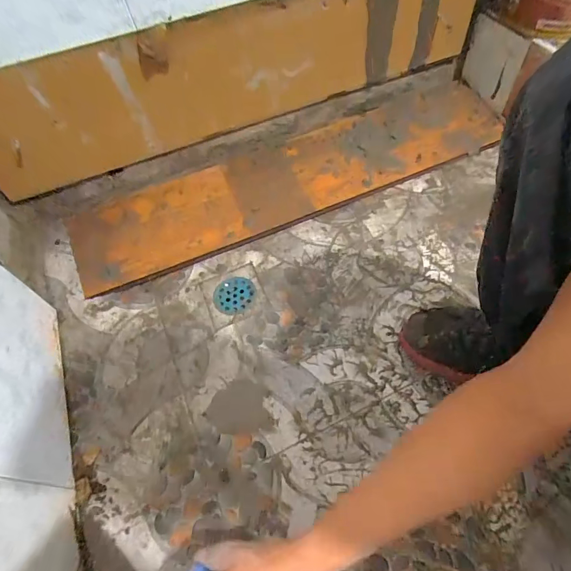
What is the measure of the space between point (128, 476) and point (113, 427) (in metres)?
0.068

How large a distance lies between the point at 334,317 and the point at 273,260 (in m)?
0.160

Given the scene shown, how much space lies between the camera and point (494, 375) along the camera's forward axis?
330 mm

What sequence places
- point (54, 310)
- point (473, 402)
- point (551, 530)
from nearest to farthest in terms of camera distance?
point (473, 402)
point (551, 530)
point (54, 310)

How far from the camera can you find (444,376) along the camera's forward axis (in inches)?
22.31

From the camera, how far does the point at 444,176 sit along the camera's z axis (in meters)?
0.766

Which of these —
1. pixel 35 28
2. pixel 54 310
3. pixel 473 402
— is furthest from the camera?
pixel 54 310

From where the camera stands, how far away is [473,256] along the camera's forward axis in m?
0.669

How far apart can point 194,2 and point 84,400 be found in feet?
2.101

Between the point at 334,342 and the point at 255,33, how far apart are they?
51.1cm

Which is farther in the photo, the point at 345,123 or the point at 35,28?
the point at 345,123

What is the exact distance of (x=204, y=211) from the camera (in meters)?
0.736

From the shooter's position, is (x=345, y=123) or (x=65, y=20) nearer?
(x=65, y=20)

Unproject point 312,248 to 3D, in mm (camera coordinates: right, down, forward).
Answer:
(51, -68, 715)

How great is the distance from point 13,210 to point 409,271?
695 mm

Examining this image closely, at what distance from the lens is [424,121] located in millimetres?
823

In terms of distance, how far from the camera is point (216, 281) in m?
0.703

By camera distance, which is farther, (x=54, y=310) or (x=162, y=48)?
(x=54, y=310)

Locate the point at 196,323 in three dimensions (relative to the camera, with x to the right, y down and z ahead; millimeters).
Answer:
(-148, 64, 665)

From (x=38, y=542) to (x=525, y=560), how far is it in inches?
21.54

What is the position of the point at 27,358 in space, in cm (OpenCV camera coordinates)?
(-34.5, 9.7, 54.0)

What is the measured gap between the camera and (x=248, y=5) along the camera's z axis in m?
0.566

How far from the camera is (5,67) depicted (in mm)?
532
